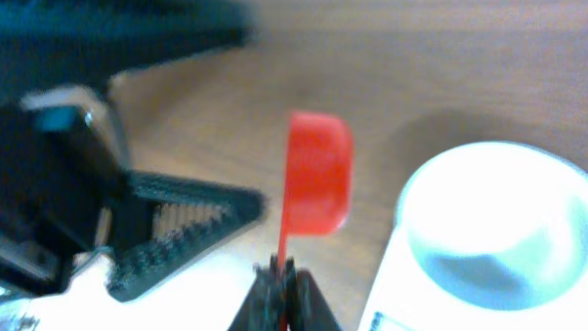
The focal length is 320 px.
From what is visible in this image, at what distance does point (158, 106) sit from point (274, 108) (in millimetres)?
301

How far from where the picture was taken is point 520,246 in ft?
0.800

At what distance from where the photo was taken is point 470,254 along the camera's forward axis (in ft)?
0.848

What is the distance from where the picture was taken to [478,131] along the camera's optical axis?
1.077ft

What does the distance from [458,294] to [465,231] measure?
57 millimetres

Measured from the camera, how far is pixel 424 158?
345 millimetres

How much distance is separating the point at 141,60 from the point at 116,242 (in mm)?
114

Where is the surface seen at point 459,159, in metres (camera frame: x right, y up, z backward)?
(0.135, 0.005, -0.259)

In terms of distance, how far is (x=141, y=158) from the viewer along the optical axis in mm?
611

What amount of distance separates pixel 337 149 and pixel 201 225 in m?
0.079

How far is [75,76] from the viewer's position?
66 mm

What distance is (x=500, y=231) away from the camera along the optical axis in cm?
25.4

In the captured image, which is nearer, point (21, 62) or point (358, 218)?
point (21, 62)

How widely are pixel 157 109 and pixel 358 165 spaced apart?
1.503 ft

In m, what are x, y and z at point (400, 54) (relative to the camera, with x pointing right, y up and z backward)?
(0.137, 0.143, -0.408)

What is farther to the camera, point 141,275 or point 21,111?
point 141,275

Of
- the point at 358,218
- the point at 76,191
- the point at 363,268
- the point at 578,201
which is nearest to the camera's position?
the point at 76,191

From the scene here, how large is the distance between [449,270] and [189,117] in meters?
0.485

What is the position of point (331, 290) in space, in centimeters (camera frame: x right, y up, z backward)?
(4.1, -13.6, -34.3)

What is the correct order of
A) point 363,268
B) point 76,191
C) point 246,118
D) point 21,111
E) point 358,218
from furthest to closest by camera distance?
1. point 246,118
2. point 358,218
3. point 363,268
4. point 76,191
5. point 21,111

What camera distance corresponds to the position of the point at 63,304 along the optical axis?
571 millimetres

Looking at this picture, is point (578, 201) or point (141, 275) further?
point (578, 201)

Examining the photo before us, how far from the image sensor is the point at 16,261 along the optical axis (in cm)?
11.1
